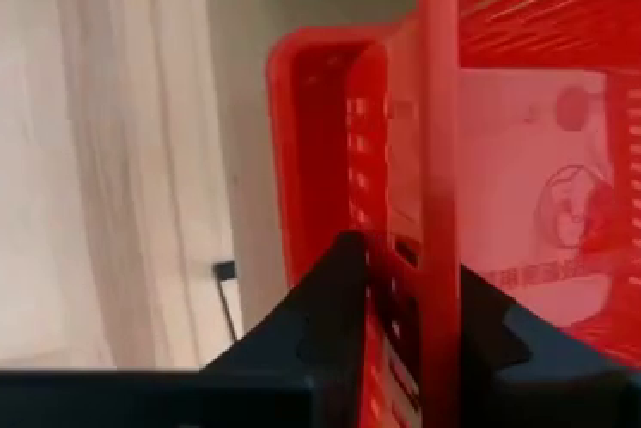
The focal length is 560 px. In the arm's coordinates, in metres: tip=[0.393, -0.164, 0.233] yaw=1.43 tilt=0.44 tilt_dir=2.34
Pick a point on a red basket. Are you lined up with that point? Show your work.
Red basket: at (602, 134)
Spot straight below the gripper: (246, 181)
Offset right in the image ≈ 0.086 m
Offset up in the image ≈ 0.024 m
Image right, in the arm's axes = (cos(yaw), sin(yaw)) = (cos(1.43), sin(1.43)) = (0.140, 0.990)
Image up, in the arm's axes = (-sin(yaw), cos(yaw)) = (-0.990, 0.140)
Move = offset right * image right + offset up * image up = 0.086 * (0.140, 0.990) + 0.024 * (-0.990, 0.140) = (-0.012, 0.088) m
Goal = tip + move = (0.393, -0.164) + (-0.012, 0.088) = (0.381, -0.076) m
Length of the move = sqrt((-0.012)^2 + 0.088^2) = 0.089 m
Lined up (within 0.02 m)? 0.089 >= 0.02, so no
